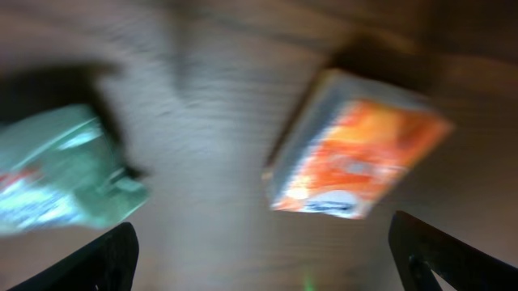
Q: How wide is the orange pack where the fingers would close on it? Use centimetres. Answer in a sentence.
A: The orange pack has a width of 5.5 cm.
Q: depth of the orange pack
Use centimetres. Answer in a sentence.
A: Looking through the camera, the orange pack is about 10.3 cm away.
